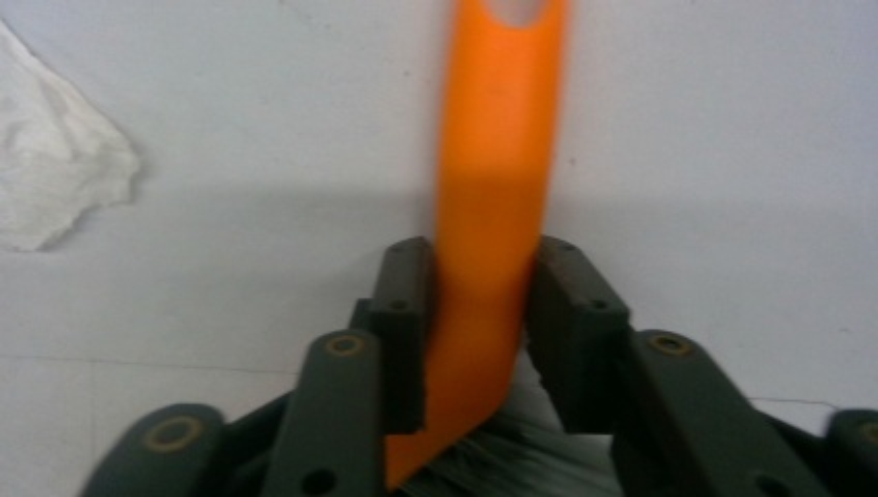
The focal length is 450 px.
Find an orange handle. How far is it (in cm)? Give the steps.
Location: (498, 208)
Edges: (435, 237), (535, 253)
Span in the image = √((535 - 435)² + (253 - 237)²) = 101 px
Physical span ≈ 1.9 cm
Distance from the camera = focal length × physical span / span in the image = 450 × 1.9 / 101 = 8.5 cm
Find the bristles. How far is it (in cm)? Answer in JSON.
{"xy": [498, 460], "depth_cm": 9.7}
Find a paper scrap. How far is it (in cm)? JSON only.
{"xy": [52, 187], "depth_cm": 9.9}
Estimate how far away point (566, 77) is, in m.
0.104
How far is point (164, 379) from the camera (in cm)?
11.0
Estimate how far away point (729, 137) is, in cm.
10.7
